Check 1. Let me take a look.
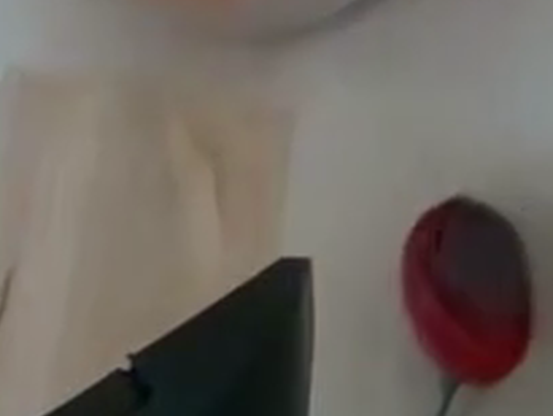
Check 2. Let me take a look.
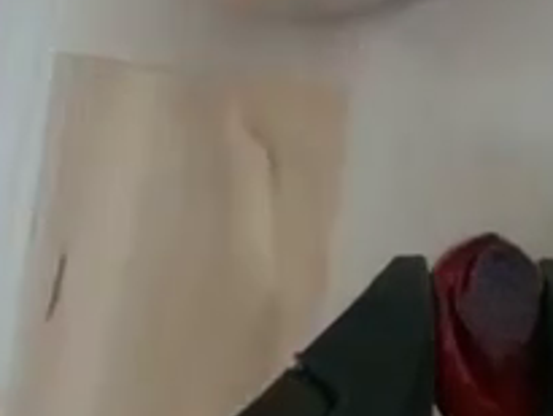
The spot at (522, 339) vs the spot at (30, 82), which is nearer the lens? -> The spot at (522, 339)
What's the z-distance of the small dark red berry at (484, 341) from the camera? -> About 97 mm
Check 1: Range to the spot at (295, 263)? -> About 106 mm
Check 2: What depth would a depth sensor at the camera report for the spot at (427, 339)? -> About 84 mm
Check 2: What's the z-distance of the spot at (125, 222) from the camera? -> About 130 mm
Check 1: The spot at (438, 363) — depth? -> About 112 mm
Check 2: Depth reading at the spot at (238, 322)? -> About 126 mm
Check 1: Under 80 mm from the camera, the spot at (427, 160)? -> No
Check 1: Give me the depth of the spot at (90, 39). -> About 131 mm
